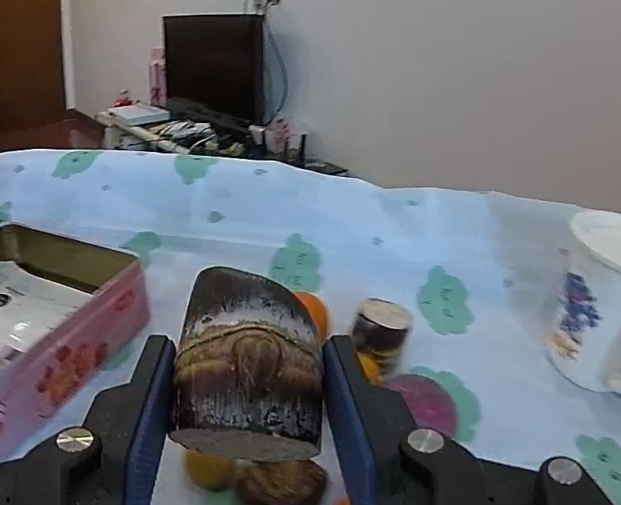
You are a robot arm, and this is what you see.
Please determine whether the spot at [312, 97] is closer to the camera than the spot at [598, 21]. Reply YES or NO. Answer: NO.
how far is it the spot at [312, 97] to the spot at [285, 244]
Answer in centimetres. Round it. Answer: 144
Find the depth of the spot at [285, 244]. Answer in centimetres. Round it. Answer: 40
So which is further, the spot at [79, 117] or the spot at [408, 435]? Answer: spot at [79, 117]
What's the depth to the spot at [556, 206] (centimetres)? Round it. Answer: 40
